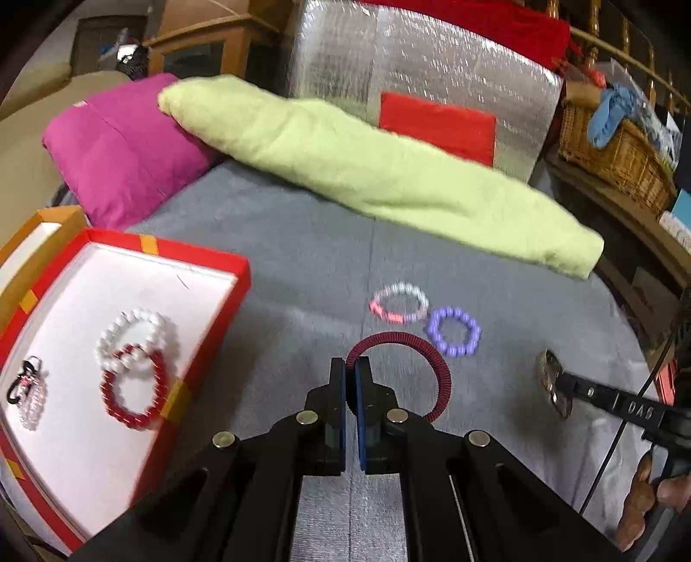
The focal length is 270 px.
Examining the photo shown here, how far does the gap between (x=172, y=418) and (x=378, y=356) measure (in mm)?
152

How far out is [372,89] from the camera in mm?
701

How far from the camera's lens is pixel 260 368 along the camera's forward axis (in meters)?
0.173

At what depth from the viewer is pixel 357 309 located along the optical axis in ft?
0.769

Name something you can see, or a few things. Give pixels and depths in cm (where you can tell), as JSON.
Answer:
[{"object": "magenta pillow", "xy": [125, 147]}, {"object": "wicker basket", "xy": [613, 151]}, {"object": "white bead bracelet", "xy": [138, 342]}, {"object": "lime green folded blanket", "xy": [367, 173], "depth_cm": 33.6}, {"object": "red box", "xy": [207, 255], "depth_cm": 20.5}, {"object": "dark red ribbed bangle", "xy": [441, 372]}]

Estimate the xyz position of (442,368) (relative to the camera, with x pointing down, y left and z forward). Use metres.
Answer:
(0.034, -0.046, 0.116)

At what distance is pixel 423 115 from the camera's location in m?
0.683

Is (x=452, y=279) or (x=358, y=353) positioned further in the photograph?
(x=452, y=279)

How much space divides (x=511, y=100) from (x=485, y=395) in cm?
98.0

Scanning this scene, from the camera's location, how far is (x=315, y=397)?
9.4 centimetres

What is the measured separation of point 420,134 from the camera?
709mm

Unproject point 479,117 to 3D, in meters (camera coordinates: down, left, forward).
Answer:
(-0.600, -0.451, 0.656)

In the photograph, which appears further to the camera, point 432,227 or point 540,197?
point 540,197

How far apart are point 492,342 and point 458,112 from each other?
81.8 cm

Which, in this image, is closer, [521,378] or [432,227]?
[521,378]

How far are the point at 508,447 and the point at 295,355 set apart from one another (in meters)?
0.179

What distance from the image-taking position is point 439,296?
10.33 inches

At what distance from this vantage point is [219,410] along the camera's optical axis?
0.470ft
